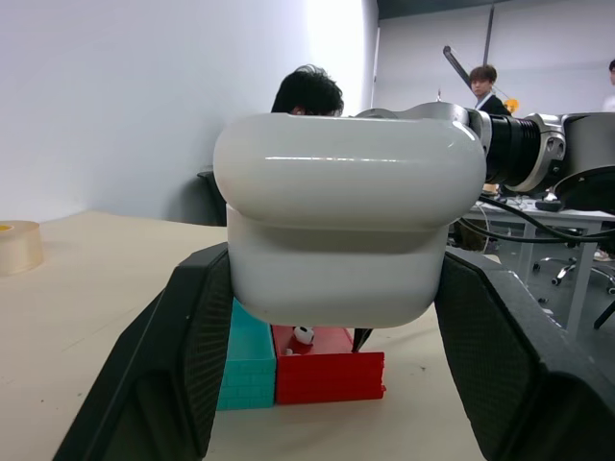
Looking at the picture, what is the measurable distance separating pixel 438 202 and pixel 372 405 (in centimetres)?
25.5

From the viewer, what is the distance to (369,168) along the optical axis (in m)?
0.073

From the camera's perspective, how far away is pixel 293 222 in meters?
0.078

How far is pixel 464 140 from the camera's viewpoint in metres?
0.076

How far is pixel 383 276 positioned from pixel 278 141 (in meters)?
0.038

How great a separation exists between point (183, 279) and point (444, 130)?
0.199 feet

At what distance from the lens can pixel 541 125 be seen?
31.1 centimetres

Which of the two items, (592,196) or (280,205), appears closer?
(280,205)

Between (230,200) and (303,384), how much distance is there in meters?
0.230

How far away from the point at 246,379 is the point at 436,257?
0.699 ft

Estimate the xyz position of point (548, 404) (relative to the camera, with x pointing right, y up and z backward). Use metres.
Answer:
(0.040, -0.029, -0.061)

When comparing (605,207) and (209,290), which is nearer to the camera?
(209,290)

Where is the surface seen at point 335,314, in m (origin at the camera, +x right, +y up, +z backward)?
(0.008, -0.020, -0.090)

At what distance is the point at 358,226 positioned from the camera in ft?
0.258

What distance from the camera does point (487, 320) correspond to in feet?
0.225

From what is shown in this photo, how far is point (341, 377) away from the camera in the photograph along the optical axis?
0.908 feet

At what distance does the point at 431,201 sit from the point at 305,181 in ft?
0.083

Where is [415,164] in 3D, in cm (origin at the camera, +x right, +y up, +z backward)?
(2.2, 1.3, -7.3)

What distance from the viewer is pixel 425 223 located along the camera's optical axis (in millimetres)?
77

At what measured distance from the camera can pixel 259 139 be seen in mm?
74

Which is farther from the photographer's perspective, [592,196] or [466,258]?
[592,196]
